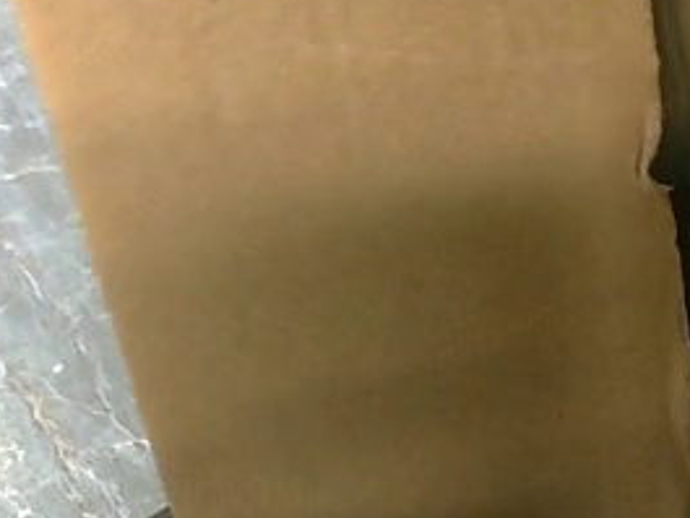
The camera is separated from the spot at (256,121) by 10.1 cm.
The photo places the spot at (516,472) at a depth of 10.6 cm.
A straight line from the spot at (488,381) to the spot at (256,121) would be 3.4 cm long.
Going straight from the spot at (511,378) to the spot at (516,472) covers 1.0 cm.
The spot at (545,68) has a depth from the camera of 9.8 cm.
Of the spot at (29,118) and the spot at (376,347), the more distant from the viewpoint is the spot at (29,118).
